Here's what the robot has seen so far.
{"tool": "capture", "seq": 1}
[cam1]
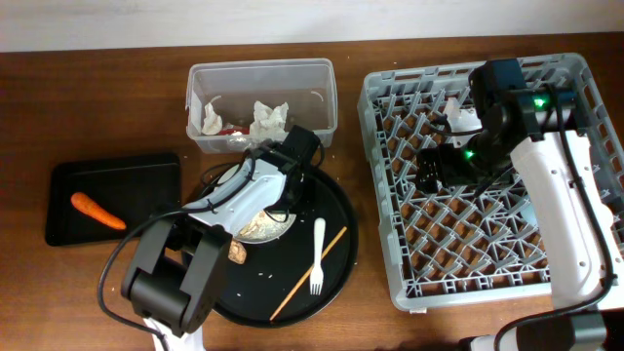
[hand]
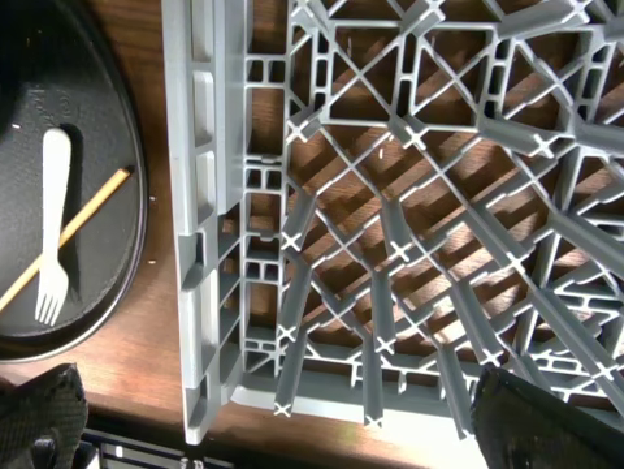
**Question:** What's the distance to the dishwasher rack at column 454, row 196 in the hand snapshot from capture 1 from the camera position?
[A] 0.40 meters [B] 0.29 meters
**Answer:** [B]

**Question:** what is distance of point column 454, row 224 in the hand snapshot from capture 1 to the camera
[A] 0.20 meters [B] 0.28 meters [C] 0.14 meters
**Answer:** [B]

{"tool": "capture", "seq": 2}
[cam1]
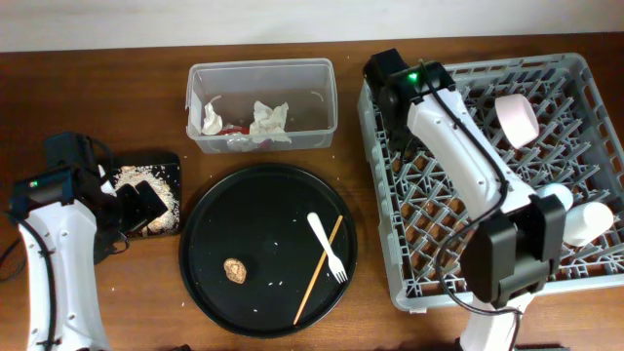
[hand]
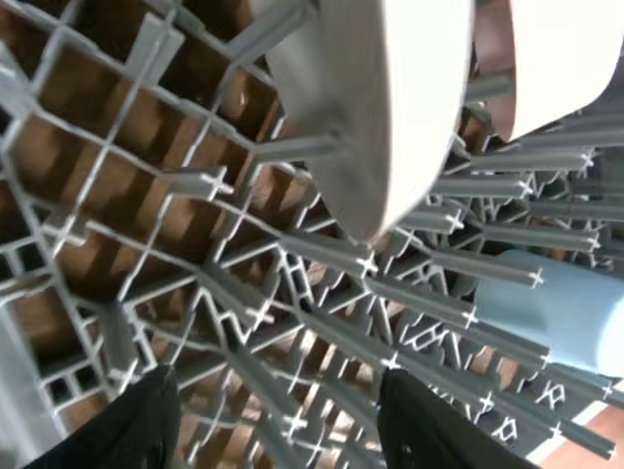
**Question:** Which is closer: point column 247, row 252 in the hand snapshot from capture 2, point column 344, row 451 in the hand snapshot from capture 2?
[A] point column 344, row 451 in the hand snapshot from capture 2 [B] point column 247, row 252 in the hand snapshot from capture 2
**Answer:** [B]

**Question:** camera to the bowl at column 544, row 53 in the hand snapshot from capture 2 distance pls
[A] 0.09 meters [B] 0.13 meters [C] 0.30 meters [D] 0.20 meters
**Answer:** [D]

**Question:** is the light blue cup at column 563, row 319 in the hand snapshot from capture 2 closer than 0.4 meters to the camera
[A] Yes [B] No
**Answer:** [A]

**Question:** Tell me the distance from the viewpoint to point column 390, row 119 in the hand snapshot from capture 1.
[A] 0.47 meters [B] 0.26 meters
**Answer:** [B]

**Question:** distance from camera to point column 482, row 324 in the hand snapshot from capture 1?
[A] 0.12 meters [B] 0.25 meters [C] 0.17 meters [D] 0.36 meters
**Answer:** [B]

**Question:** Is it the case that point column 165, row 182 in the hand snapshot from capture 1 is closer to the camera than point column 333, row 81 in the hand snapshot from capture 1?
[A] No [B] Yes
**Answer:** [A]

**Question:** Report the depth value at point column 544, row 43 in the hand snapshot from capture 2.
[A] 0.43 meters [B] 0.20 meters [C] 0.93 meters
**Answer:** [B]

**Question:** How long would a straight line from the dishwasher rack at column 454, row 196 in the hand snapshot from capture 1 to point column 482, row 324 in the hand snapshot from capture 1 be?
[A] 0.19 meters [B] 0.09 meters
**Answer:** [B]

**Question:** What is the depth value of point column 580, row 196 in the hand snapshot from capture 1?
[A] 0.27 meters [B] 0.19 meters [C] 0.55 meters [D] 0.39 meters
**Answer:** [A]

